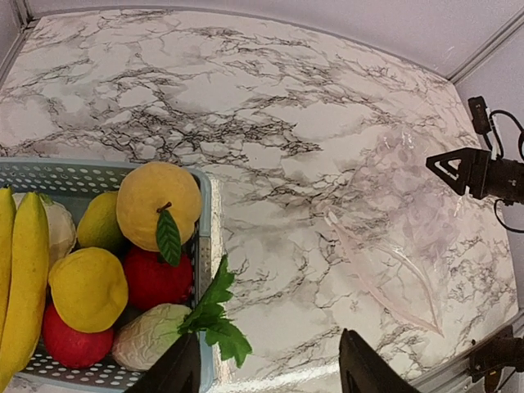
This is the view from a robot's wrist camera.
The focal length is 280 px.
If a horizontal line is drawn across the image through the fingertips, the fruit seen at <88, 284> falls above it.
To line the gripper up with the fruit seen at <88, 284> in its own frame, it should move 13.3 cm to the left and 3.8 cm down.
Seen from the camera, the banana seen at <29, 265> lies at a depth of 16.4 cm.
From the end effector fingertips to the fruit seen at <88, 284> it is 15.3 cm.
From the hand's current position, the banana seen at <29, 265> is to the left.
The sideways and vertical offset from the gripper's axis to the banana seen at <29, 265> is 19.4 cm to the left and 2.7 cm down.
